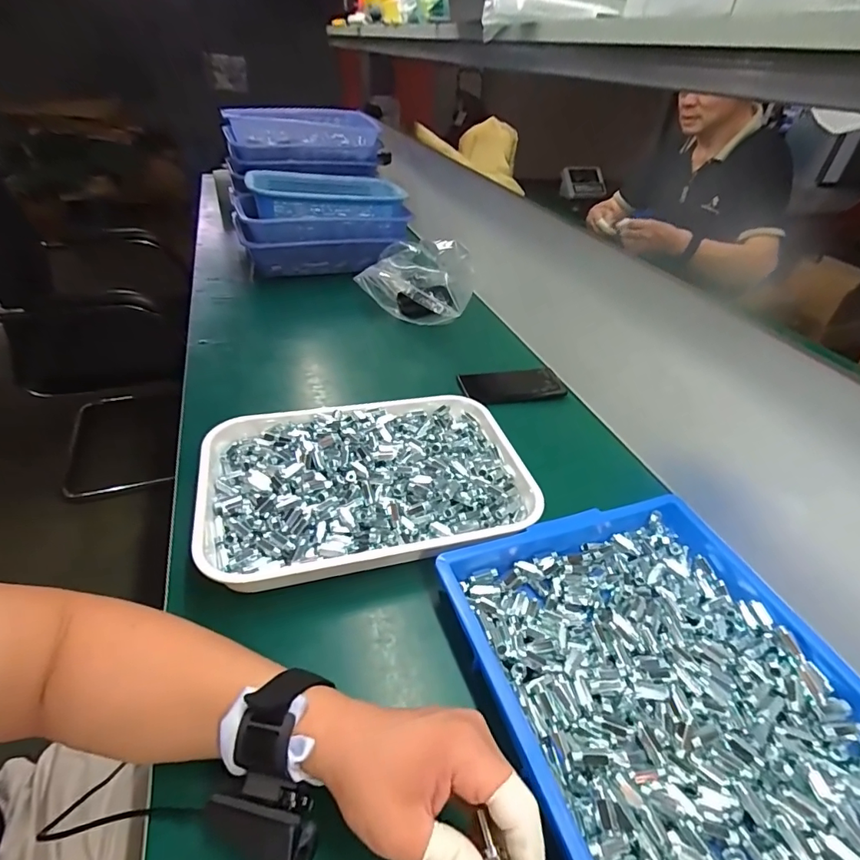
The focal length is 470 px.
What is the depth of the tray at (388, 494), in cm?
53.0
